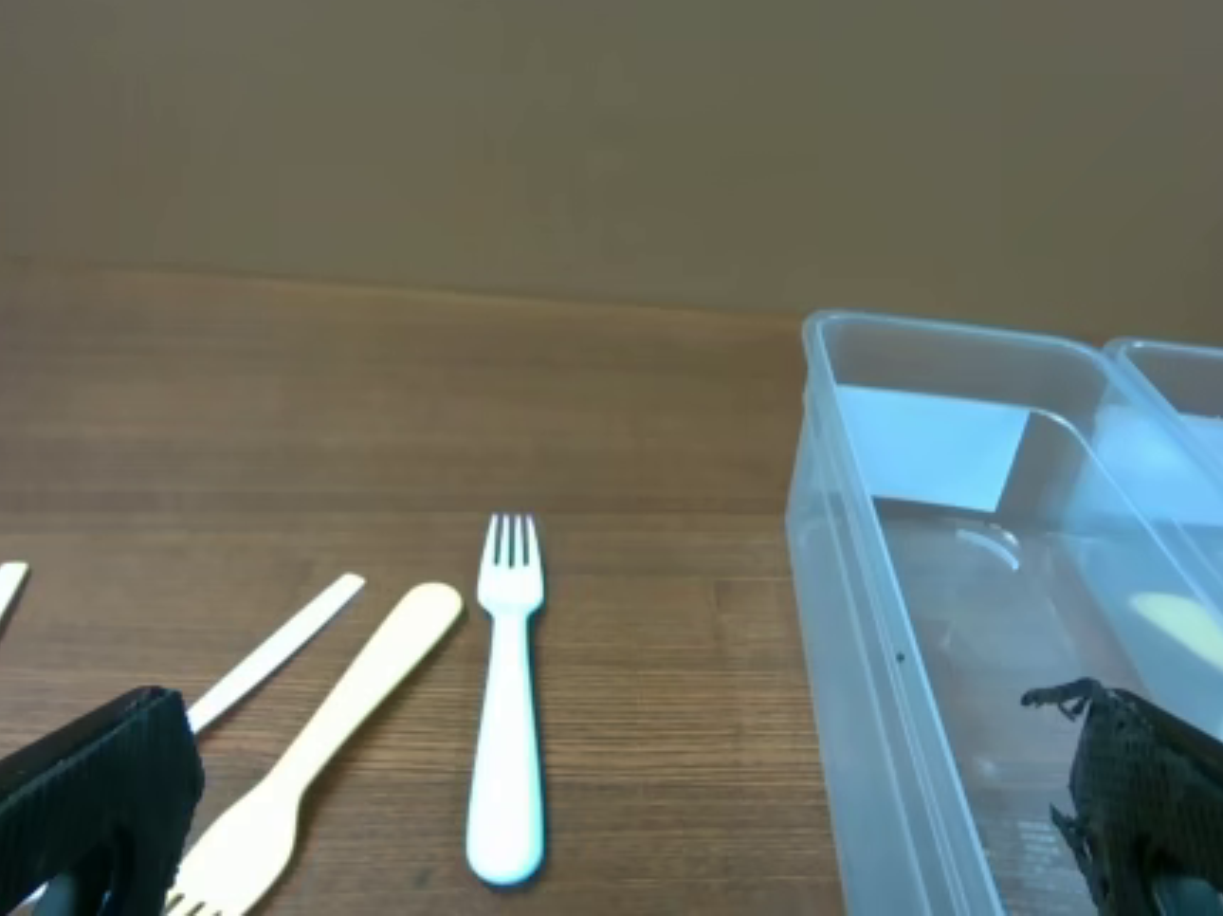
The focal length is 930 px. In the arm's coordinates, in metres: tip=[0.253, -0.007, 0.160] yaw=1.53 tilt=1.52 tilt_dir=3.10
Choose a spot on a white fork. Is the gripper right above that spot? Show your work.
White fork: at (507, 760)
Spot straight below the gripper: below the image
Error right in the image ≈ -0.022 m
Error up in the image ≈ 0.133 m
Image right, in the arm's axes = (cos(yaw), sin(yaw)) = (cos(1.53), sin(1.53)) = (0.041, 0.999)
Image up, in the arm's axes = (-sin(yaw), cos(yaw)) = (-0.999, 0.041)
Move = error right × image right + error up × image up = -0.022 × (0.041, 0.999) + 0.133 × (-0.999, 0.041) = (-0.134, -0.017) m
New position = tip + move = (0.253, -0.007) + (-0.134, -0.017) = (0.119, -0.024) m
Length of the move = √((-0.134)² + (-0.017)²) = 0.135 m
Lined up (within 0.02 m)? 0.135 ≥ 0.02, so no
